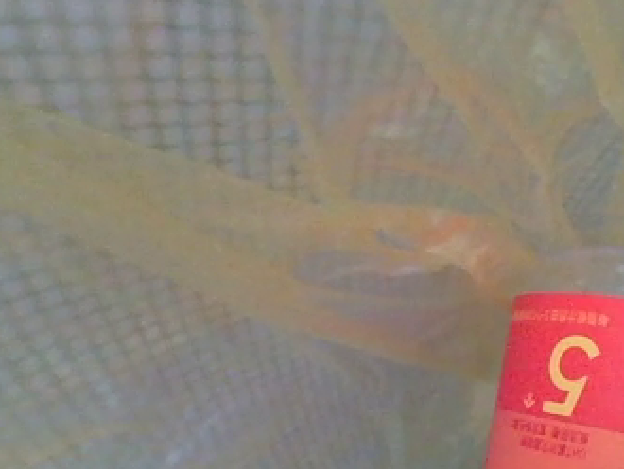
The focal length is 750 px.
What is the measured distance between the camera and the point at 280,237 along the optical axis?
0.348 feet

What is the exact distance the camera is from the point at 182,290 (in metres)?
0.103

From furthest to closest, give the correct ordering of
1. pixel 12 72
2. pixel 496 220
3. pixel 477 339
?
pixel 477 339
pixel 496 220
pixel 12 72

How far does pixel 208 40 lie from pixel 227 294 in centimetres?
4.2

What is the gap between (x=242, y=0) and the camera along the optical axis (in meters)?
0.074

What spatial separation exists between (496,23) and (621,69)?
0.79 inches

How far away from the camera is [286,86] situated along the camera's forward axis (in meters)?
0.085

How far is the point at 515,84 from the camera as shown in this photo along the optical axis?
0.094 meters

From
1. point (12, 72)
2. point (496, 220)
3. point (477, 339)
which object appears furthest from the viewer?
point (477, 339)

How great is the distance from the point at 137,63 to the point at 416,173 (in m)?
0.045

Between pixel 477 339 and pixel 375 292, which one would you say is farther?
pixel 477 339

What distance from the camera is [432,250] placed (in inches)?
4.97

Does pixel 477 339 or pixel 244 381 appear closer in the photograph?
pixel 244 381

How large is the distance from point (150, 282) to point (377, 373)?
0.067 metres

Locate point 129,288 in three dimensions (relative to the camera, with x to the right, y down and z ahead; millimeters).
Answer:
(-23, 7, 98)

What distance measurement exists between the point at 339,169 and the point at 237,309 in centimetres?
2.7

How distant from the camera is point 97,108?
78mm

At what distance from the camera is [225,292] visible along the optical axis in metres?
0.108

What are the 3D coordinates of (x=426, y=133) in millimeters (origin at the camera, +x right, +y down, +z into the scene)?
(15, -13, 100)

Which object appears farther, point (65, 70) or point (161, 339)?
point (161, 339)

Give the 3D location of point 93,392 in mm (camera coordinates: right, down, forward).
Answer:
(-30, 22, 105)

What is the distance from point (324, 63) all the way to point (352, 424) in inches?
3.78

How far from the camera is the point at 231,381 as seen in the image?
0.123 metres
